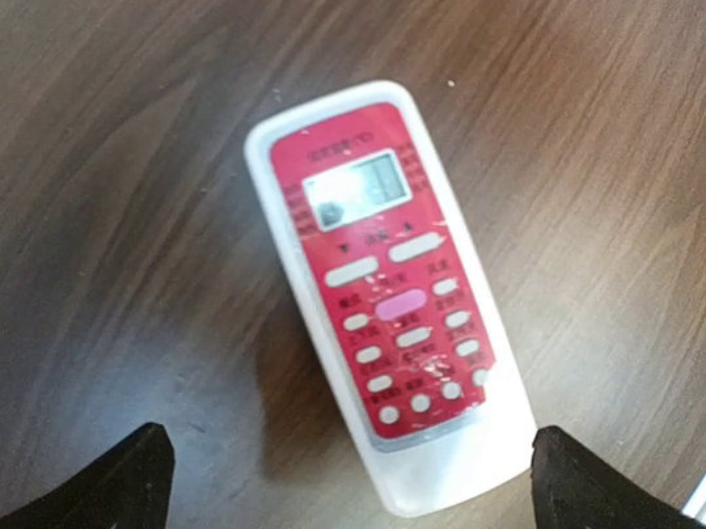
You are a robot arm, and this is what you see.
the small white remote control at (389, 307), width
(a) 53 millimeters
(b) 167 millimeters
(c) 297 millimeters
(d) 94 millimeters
(a)
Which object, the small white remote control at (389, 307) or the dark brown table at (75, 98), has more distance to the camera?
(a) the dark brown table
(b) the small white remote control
(a)
